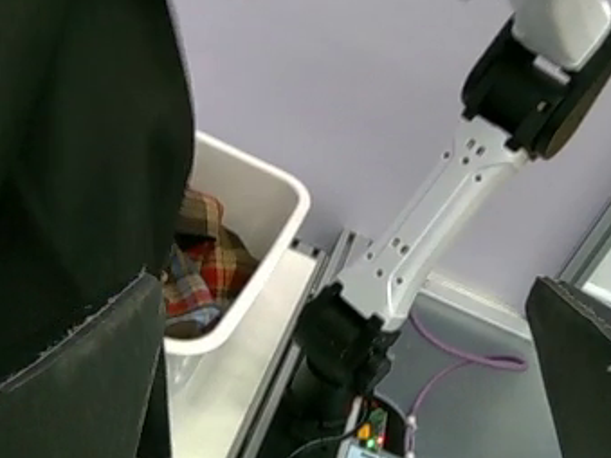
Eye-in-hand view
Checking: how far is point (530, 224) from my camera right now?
34.5 inches
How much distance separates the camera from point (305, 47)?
32.8 inches
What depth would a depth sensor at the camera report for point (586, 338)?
4.6 inches
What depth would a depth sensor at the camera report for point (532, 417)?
31.2 inches
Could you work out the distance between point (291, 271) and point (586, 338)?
29.5 inches
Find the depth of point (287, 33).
32.7 inches
